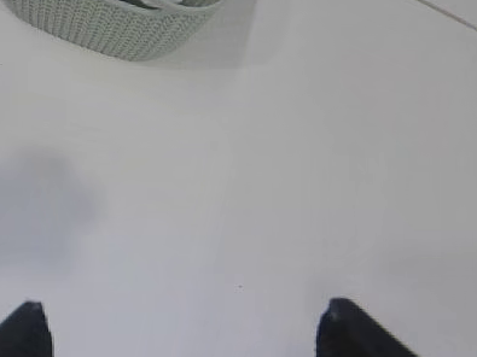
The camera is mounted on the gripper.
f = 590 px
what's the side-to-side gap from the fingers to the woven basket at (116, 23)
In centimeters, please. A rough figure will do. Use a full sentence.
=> The left/right gap between the gripper fingers and the woven basket at (116, 23) measures 4 cm to the left.
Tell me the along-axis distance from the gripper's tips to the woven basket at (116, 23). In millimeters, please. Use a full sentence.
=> Only counting the approach direction, the woven basket at (116, 23) is forward of the fingertip plane by 277 mm.
